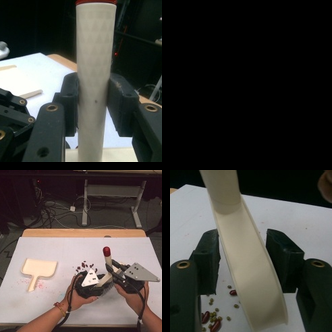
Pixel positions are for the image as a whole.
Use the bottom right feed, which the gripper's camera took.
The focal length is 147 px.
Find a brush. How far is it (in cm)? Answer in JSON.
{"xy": [250, 275], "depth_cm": 8.7}
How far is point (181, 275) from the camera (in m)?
0.070
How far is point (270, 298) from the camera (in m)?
0.082
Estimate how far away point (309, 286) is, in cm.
6.9
